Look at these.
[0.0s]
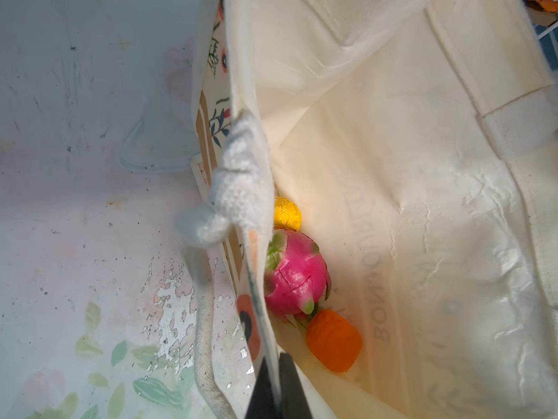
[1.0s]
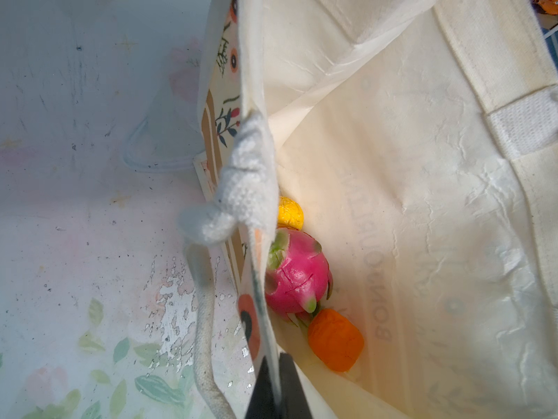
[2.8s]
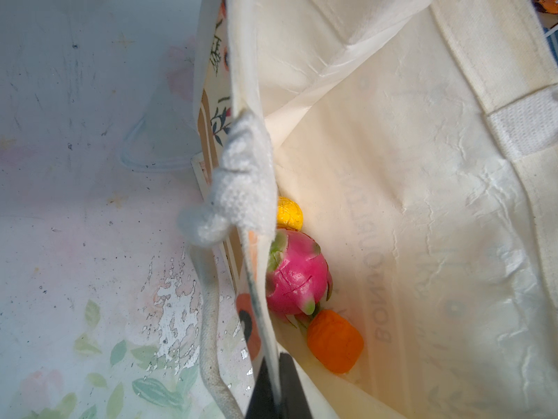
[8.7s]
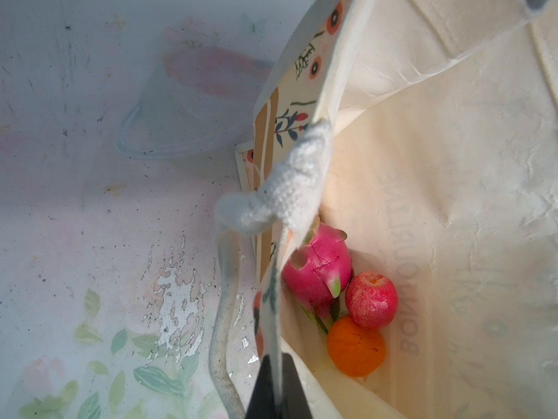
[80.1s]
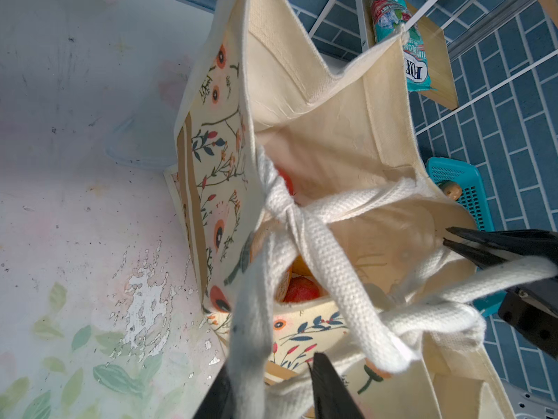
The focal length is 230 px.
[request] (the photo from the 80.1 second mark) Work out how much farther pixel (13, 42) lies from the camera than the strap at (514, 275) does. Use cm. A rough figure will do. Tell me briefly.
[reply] Roughly 19 cm farther from the camera.
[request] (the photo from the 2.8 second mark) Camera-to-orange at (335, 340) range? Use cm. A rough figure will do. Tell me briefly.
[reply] Estimated at 25 cm.
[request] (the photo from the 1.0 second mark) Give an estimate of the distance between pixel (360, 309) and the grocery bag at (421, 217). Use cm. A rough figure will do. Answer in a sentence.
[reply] My estimate is 12 cm.
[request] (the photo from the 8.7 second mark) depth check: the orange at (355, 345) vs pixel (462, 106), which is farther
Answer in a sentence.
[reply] The orange at (355, 345) is farther.
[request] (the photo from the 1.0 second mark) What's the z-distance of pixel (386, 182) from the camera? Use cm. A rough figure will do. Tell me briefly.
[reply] 24 cm or so.
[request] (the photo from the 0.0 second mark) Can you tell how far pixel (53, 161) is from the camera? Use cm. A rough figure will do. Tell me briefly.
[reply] Maybe 29 cm.
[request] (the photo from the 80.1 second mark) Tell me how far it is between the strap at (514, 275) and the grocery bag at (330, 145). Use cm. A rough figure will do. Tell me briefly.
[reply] 18 cm or so.
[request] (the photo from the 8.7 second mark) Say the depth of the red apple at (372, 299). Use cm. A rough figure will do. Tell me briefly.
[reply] About 24 cm.
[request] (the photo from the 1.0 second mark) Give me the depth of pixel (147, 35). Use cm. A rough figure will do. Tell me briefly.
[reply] About 36 cm from the camera.
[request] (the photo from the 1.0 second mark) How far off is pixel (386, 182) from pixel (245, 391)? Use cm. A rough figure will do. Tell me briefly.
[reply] Around 31 cm, point to point.
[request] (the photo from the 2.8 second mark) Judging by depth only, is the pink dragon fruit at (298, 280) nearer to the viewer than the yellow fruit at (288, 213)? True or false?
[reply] True
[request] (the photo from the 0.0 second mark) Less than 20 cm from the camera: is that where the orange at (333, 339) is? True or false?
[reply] False
